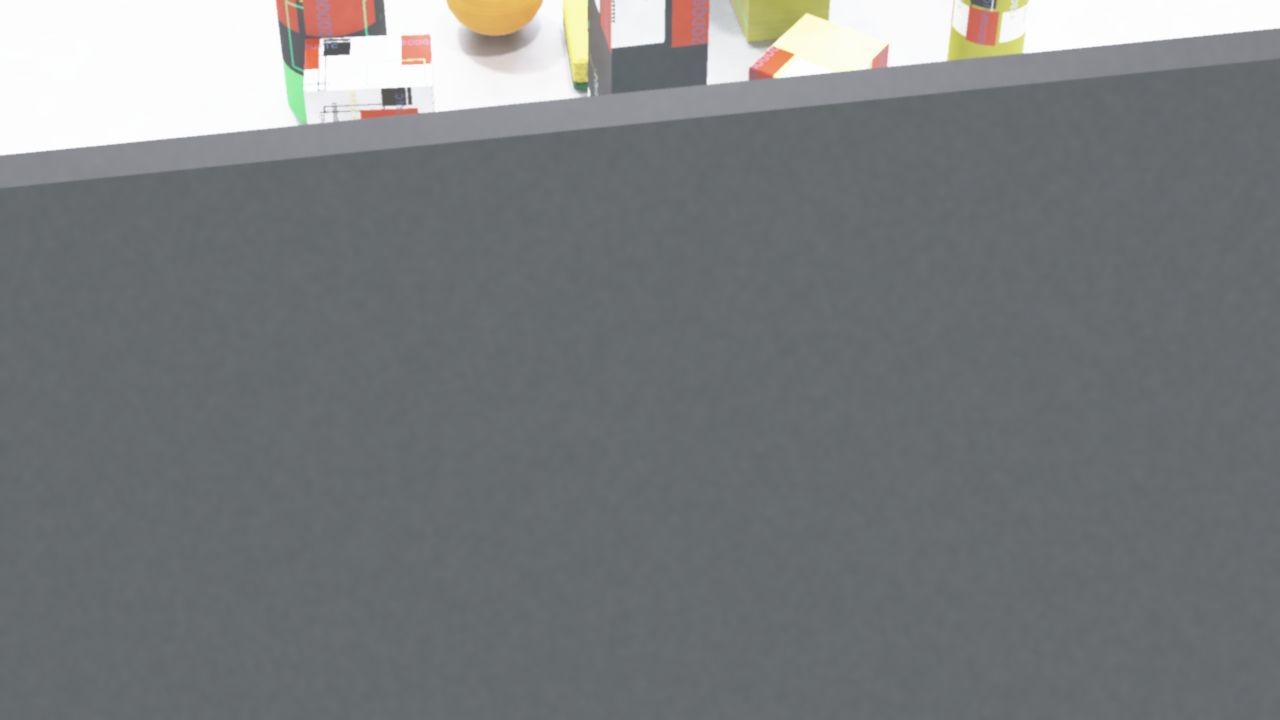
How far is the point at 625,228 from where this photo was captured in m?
0.894

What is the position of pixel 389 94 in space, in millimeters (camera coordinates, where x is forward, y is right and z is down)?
(1573, -170, -180)

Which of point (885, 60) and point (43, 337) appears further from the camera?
point (885, 60)

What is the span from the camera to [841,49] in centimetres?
168.6

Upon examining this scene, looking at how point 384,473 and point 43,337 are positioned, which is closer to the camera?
point 43,337

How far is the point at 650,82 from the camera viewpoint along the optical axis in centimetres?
158.0

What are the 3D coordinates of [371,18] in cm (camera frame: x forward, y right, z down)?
(162.1, -18.7, -23.8)

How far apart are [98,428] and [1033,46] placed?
239.4 centimetres

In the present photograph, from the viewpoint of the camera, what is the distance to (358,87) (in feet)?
5.145

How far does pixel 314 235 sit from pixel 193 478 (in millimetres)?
133

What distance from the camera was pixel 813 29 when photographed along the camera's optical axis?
170.5 centimetres

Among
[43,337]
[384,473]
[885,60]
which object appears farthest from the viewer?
[885,60]

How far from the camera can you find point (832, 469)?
1004 mm

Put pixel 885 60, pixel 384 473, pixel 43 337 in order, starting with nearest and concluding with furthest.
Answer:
pixel 43 337, pixel 384 473, pixel 885 60

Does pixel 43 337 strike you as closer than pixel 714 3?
Yes

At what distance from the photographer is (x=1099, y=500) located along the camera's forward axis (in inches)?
41.30

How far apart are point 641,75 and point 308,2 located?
0.235 metres

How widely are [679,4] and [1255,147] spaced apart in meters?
0.674

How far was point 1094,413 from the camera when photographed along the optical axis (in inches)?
39.77

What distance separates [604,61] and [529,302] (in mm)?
705

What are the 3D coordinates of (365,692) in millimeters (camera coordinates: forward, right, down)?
(1048, -124, 150)

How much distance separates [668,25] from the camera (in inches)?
61.10

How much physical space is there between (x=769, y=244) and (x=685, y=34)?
0.670 metres
